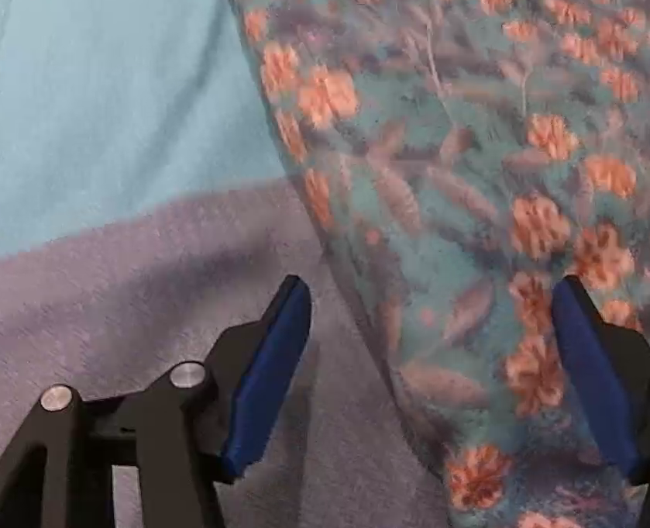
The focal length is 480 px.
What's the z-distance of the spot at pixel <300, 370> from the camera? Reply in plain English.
The spot at pixel <300, 370> sits 0.128 m from the camera.
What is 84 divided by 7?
84 divided by 7 is 12.
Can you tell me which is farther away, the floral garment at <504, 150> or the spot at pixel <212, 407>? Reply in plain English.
Of the floral garment at <504, 150> and the spot at pixel <212, 407>, the one sitting further away is the floral garment at <504, 150>.
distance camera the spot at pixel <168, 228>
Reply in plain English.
The depth of the spot at pixel <168, 228> is 0.140 m.
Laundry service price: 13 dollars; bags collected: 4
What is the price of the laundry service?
The laundry service costs 13 dollars.
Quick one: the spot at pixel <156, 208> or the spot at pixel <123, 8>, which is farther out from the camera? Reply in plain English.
Depth comparison of the spot at pixel <123, 8> and the spot at pixel <156, 208>: the farther is the spot at pixel <123, 8>.
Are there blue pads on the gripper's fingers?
Yes, both gripper fingers have blue pads.
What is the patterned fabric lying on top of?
Plain cloth
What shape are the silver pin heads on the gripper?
Round
